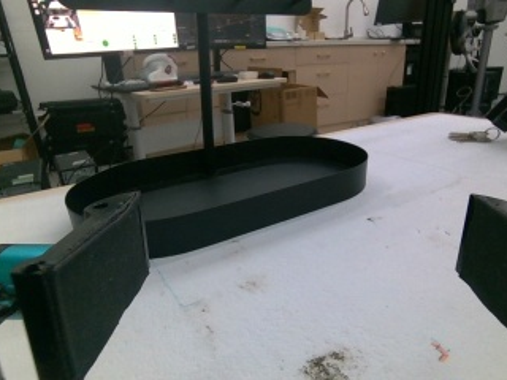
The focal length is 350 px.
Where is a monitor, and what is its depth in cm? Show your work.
Position in the image: (78, 32)
Endpoints: (35, 29), (175, 29)
Apparent size = 175 - 35 = 140 px
Actual size: about 58.1 cm
Depth = focal length * actual size / apparent size = 350 * 58.1 / 140 = 145.2 cm
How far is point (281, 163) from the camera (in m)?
0.432
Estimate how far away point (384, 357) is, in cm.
16.2
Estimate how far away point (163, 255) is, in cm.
24.7
